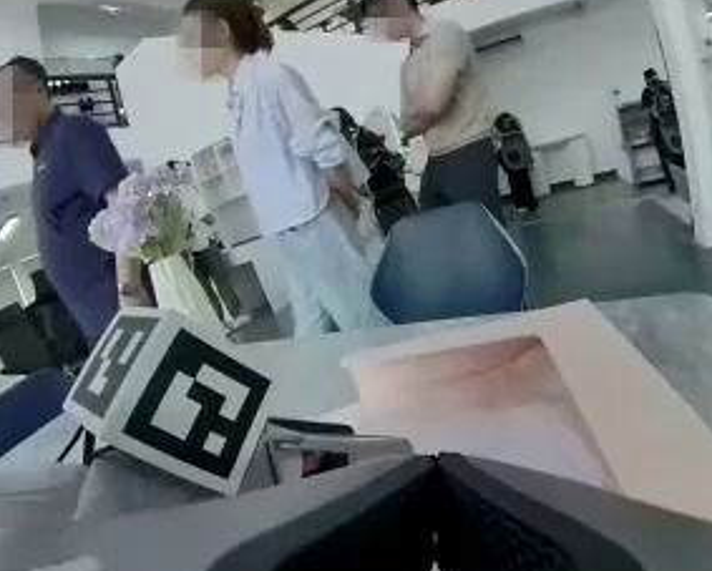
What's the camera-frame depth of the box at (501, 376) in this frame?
0.3m or so.
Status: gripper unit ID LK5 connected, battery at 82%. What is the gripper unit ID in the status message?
LK5
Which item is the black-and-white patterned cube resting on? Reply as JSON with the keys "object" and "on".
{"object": "patterned cube", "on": "table"}
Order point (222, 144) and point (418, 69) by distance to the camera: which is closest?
Pretty sure it's point (418, 69).
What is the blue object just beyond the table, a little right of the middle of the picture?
A chair
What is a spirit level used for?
It is used to check whether a surface is perfectly horizontal or vertical.
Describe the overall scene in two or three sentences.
This is a bright indoor room with white walls, seen from a low, tilted viewpoint at a tabletop. Three people with blurred faces are walking or standing beyond the table. Several items rest on the table, and there is some shelving and dark equipment in the background.
